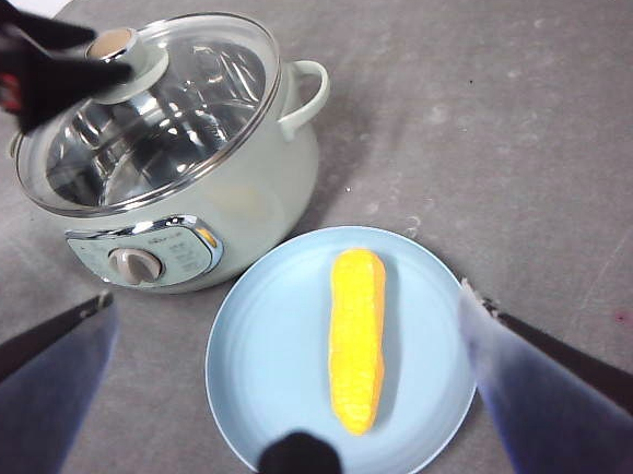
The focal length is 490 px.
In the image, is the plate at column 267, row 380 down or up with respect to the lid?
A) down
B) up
A) down
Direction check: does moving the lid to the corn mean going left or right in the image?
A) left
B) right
B) right
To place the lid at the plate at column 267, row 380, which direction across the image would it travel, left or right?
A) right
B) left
A) right
